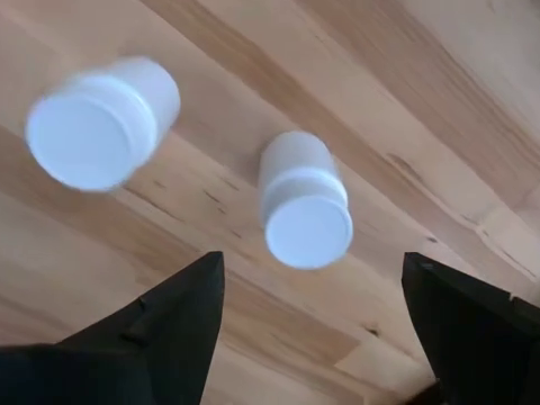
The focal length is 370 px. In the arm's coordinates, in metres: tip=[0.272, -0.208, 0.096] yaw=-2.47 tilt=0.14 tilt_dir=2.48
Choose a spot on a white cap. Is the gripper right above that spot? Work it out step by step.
White cap: at (304, 201)
Where the gripper would land: (308, 208)
Error right in the image ≈ -0.002 m
Error up in the image ≈ 0.003 m
Image right, in the arm's axes = (cos(yaw), sin(yaw)) = (cos(-2.47), sin(-2.47)) = (-0.783, -0.622)
Image up, in the arm's axes = (-sin(yaw), cos(yaw)) = (0.622, -0.783)
Move = error right * image right + error up * image up = -0.002 * (-0.783, -0.622) + 0.003 * (0.622, -0.783) = (0.003, -0.001) m
Goal = tip + move = (0.272, -0.208) + (0.003, -0.001) = (0.275, -0.209) m
Length of the move = sqrt(0.003^2 + (-0.001)^2) = 0.003 m
Lined up (within 0.02 m)? 0.003 < 0.02, so yes
